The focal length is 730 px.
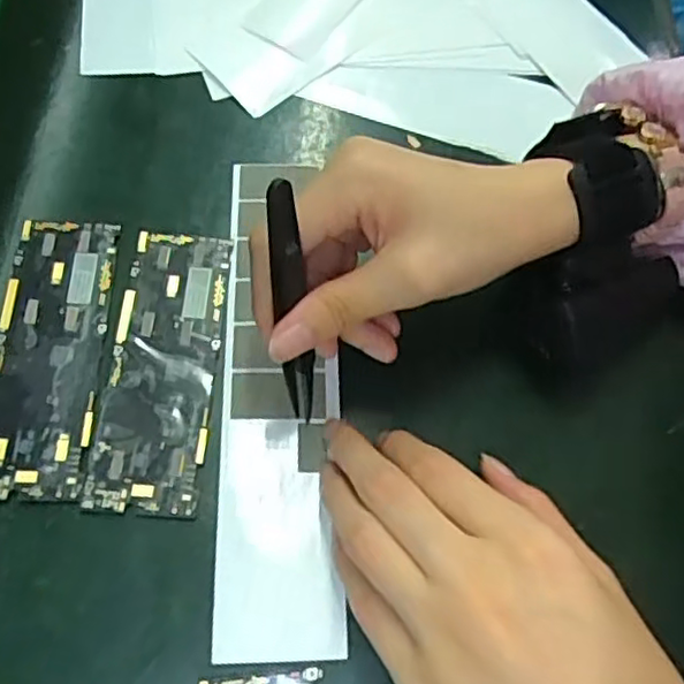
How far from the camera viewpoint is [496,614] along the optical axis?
0.768 ft

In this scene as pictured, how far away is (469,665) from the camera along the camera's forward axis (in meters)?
0.235

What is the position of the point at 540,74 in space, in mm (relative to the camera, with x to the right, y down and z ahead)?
(112, -151, 398)

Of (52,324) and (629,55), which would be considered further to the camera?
(629,55)

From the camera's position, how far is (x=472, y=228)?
0.256 meters

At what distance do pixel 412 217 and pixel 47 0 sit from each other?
10.77 inches

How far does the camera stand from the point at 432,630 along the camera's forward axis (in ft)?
0.797

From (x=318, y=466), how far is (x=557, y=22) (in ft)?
0.963

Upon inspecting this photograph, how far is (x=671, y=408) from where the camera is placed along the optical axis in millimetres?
329

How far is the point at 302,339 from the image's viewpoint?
26.1 centimetres

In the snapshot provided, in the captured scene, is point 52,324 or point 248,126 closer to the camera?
point 52,324

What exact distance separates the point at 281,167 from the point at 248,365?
0.107 m

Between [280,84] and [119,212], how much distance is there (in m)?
0.111

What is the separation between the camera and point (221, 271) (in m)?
0.334

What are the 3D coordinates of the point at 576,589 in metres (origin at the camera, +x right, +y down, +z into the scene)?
(0.072, 0.074, 0.238)

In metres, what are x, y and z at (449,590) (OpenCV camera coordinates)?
(0.033, 0.076, 0.240)

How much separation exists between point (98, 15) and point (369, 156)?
220 mm

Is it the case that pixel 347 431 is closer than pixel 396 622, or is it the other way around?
pixel 396 622

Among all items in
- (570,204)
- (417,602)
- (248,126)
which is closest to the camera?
(417,602)

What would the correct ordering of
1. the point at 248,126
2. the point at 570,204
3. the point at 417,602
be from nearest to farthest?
the point at 417,602 < the point at 570,204 < the point at 248,126

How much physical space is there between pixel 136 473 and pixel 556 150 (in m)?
0.213

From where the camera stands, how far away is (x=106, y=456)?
0.982ft

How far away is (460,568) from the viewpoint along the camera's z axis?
0.796 feet
